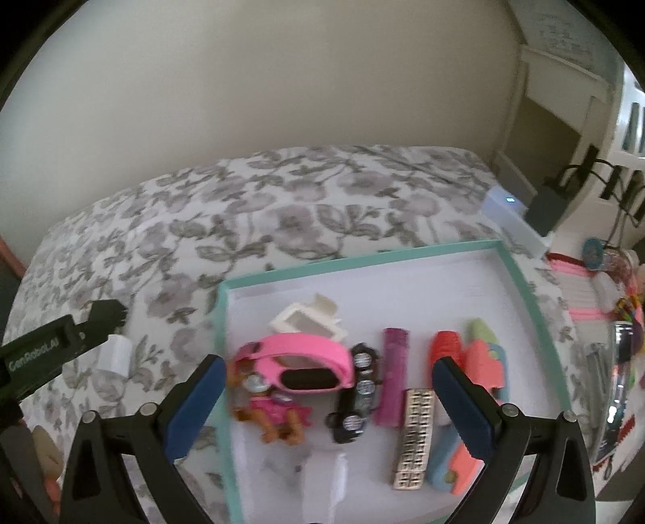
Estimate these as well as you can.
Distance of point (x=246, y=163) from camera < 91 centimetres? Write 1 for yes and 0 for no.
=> 1
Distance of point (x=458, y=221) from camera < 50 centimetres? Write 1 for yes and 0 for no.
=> 1
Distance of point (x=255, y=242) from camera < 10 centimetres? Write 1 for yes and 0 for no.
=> 0
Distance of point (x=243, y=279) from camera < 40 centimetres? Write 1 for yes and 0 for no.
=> 1
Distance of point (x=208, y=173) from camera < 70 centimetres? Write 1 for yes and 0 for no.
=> 1
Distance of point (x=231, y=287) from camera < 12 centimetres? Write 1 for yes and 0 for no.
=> 0
